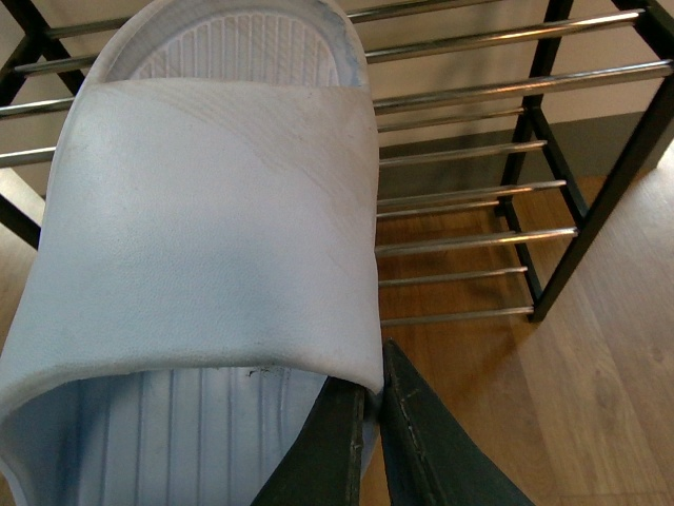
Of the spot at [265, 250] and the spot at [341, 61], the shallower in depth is the spot at [265, 250].
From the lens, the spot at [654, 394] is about 484 millimeters away.
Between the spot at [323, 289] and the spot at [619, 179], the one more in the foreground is the spot at [323, 289].
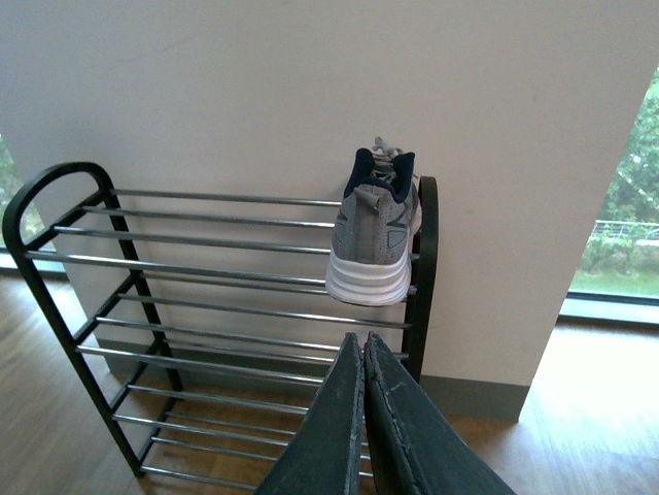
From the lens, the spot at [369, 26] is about 462 millimeters away.
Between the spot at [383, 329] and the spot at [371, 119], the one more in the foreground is the spot at [371, 119].
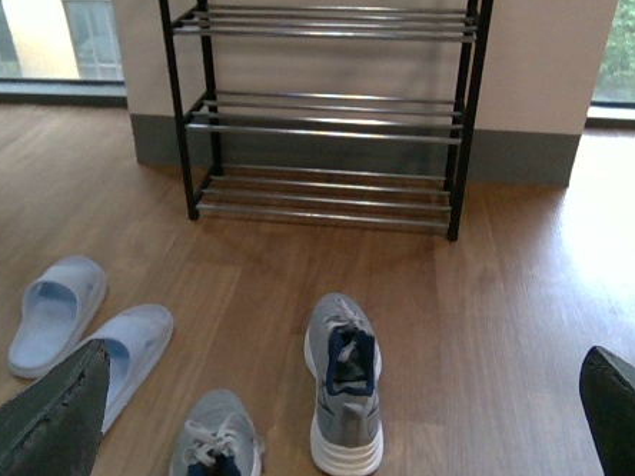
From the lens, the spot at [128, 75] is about 1185 millimeters away.
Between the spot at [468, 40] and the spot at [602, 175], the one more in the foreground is the spot at [468, 40].
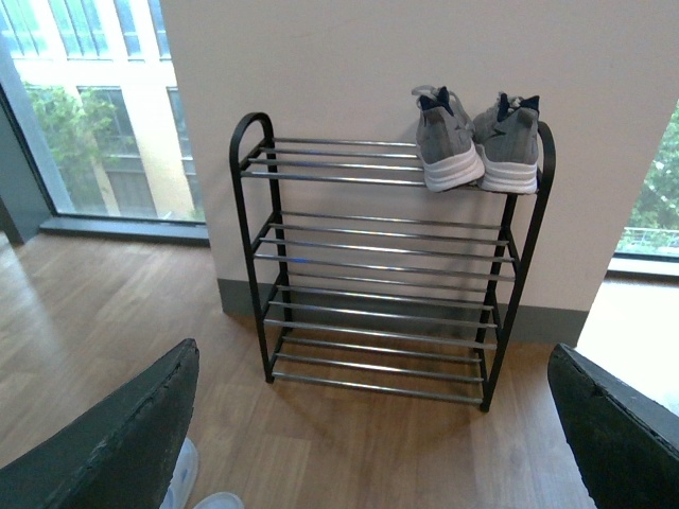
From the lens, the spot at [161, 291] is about 1276 millimeters away.
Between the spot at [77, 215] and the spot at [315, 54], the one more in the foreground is the spot at [315, 54].
